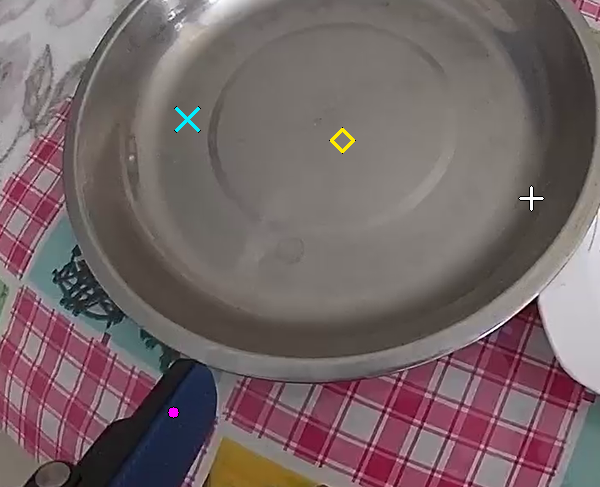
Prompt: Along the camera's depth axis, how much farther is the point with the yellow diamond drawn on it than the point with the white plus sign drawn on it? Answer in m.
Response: 0.032 m

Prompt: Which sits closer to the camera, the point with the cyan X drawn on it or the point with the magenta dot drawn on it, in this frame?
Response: The point with the magenta dot drawn on it

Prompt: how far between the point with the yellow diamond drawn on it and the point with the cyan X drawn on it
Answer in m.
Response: 0.078 m

